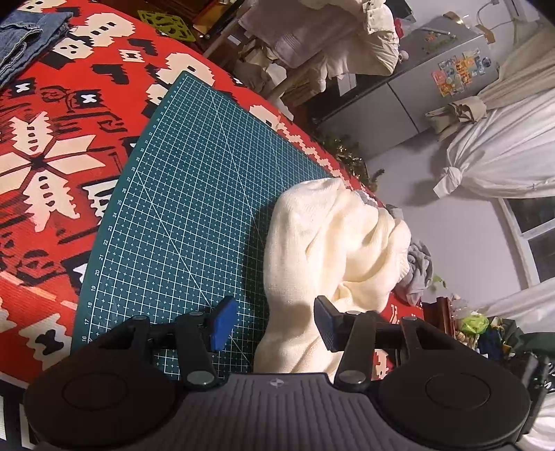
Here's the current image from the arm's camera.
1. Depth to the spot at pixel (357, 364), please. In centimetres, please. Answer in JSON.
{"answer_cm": 6.6}
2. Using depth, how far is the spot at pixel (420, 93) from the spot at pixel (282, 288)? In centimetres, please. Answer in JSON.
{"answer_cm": 170.0}
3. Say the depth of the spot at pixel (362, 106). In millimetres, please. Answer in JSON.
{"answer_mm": 1416}
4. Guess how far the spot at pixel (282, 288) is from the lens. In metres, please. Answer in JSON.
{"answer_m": 0.171}
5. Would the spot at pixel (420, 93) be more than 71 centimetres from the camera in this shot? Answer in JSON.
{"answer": true}
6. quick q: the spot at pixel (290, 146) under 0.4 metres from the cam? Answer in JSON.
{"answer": true}
